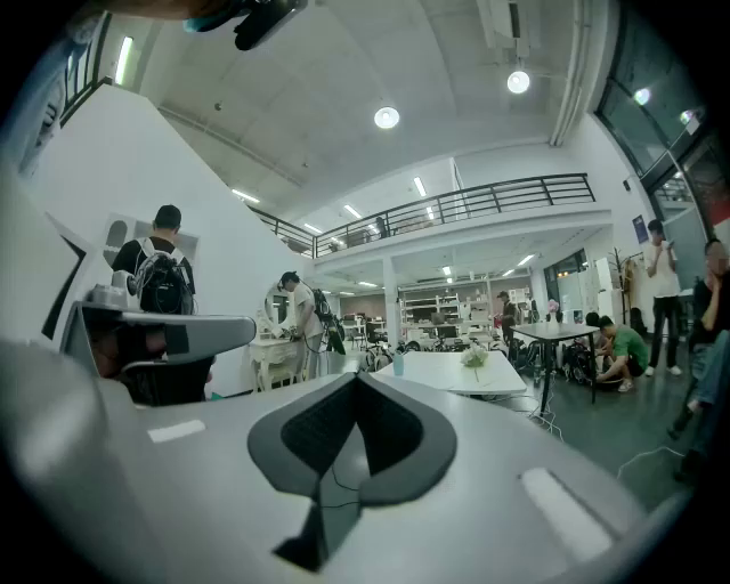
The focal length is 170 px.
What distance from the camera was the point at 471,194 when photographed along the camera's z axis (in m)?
3.293

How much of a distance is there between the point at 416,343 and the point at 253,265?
3145mm

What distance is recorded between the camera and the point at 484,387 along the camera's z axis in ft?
1.725

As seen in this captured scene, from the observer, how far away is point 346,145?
411.1 cm

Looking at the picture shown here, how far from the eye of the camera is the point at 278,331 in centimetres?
218.6

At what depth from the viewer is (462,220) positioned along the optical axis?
10.029ft

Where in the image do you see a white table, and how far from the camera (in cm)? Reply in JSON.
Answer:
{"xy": [451, 375], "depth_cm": 71.8}

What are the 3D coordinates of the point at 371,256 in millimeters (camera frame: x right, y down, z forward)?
(266, -831, 4182)

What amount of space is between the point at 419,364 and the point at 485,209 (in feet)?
12.435

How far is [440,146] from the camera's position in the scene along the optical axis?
3.391 m

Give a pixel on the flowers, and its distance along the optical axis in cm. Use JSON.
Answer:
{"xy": [476, 358], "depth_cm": 76.3}

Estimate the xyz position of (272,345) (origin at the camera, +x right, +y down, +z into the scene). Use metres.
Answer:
(-1.016, 0.636, 1.814)

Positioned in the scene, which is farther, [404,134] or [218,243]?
[404,134]

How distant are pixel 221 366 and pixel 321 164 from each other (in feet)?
19.238

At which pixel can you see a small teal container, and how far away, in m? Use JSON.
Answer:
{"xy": [397, 368], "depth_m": 0.836}

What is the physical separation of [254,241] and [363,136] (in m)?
4.189

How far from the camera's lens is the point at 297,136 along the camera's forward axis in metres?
3.748

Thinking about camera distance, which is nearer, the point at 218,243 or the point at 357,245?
the point at 218,243

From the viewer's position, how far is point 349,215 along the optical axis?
293.77 inches

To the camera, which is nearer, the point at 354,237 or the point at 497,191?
the point at 497,191
